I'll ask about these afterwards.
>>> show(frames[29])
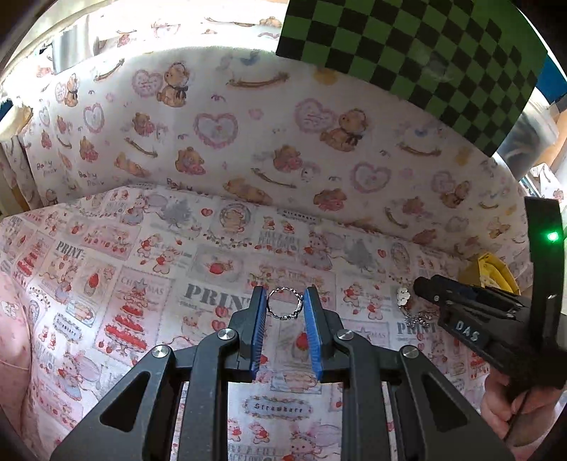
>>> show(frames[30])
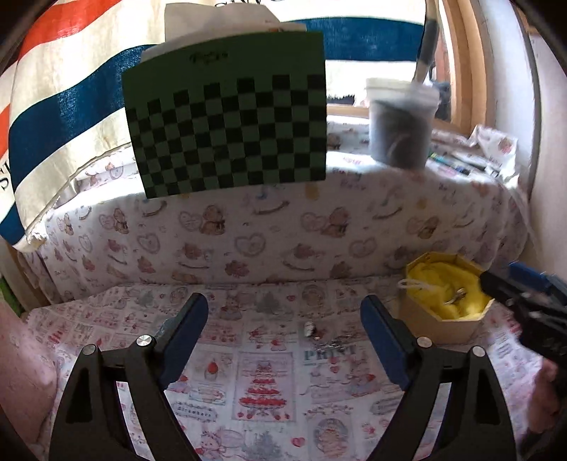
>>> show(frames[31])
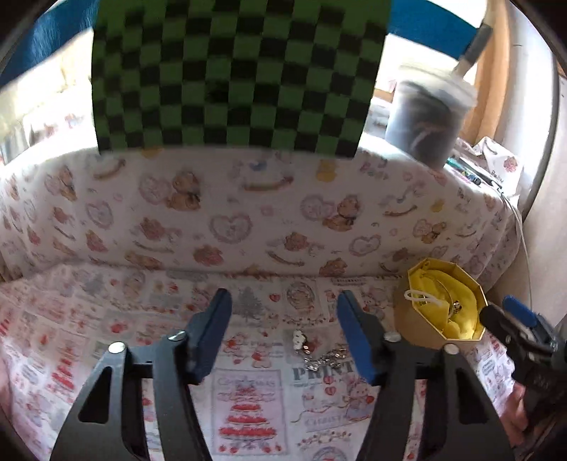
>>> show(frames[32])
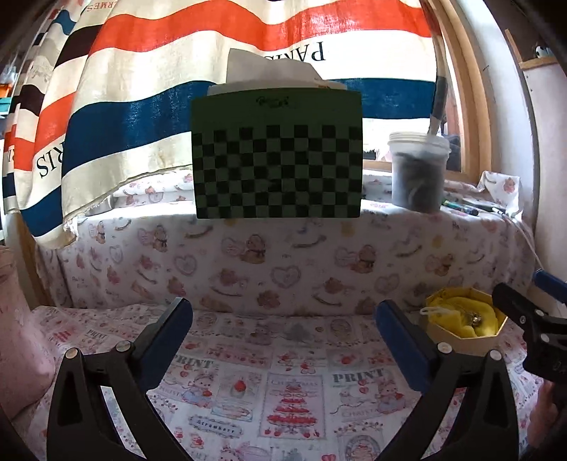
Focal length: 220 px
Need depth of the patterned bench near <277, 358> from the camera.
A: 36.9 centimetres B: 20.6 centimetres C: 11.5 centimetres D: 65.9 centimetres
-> B
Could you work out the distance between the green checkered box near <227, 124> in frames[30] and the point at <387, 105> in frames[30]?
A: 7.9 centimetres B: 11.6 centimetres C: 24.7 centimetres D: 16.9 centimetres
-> D
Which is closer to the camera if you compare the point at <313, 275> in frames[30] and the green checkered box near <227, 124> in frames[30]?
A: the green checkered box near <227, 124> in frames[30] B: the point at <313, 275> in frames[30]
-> A
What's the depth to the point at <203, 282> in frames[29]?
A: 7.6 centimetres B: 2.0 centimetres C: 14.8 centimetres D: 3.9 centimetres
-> C
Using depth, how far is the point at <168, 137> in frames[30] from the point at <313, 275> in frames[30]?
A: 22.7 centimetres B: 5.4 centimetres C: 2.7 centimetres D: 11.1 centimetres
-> A
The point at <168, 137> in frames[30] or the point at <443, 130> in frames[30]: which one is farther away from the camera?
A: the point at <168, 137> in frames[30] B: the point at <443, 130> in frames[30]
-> B
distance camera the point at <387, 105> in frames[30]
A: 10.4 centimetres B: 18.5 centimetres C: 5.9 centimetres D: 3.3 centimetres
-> B
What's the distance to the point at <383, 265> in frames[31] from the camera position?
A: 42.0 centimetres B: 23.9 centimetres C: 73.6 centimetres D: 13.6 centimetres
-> B
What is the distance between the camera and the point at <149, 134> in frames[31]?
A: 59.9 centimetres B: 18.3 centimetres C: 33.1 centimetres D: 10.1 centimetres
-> D
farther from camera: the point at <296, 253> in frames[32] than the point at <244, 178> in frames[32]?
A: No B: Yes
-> B
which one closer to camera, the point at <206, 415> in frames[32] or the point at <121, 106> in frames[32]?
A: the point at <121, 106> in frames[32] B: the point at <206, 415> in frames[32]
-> B
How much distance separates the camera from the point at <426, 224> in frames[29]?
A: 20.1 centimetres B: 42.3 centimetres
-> A
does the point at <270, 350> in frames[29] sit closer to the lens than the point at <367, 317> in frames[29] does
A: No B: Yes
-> B
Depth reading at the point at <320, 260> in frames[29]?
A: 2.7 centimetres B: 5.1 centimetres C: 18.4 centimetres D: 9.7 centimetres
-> C
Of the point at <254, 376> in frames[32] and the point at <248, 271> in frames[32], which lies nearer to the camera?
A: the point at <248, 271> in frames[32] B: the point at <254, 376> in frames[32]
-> B
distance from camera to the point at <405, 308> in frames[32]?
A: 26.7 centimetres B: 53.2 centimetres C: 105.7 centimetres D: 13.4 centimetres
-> A
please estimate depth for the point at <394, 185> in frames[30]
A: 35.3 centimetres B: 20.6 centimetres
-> B
